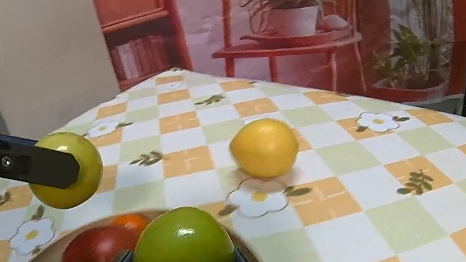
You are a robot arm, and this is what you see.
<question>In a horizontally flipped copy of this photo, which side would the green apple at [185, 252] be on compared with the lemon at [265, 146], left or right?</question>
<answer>Right</answer>
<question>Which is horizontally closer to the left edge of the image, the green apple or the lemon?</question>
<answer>The green apple</answer>
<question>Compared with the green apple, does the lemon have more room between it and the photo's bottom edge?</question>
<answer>Yes</answer>
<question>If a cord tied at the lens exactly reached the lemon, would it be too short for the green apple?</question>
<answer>No</answer>
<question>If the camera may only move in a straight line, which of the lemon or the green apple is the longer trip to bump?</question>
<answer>The lemon</answer>
